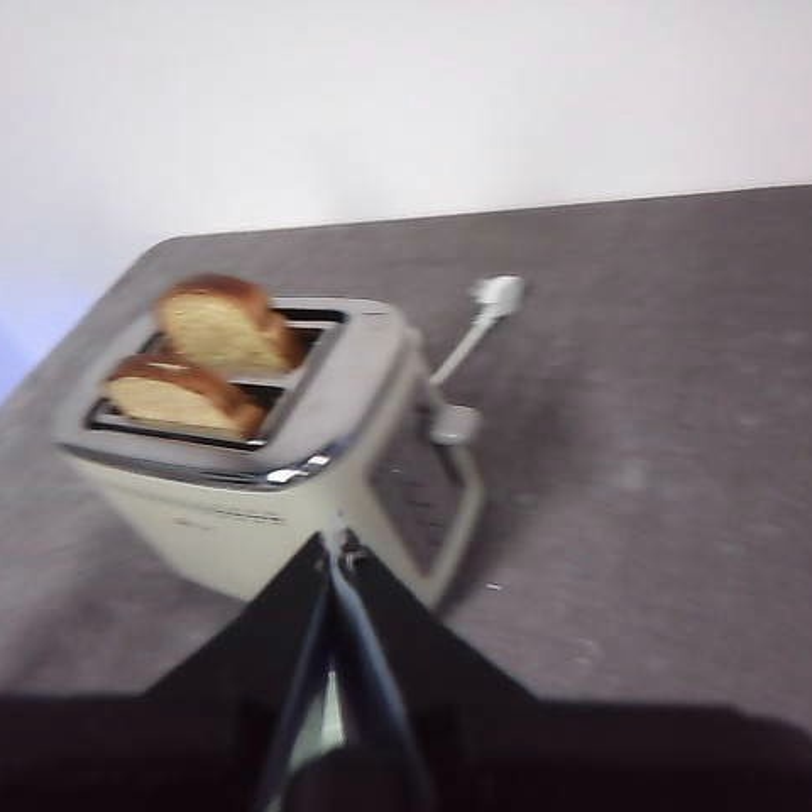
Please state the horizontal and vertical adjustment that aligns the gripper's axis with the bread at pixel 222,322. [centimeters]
7.4 left / 5.8 down
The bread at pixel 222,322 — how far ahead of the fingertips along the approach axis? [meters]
0.380
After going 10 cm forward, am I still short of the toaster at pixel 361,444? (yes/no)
Yes
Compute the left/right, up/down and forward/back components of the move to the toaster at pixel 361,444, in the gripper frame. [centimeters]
1.4 right / 9.9 down / 27.6 forward
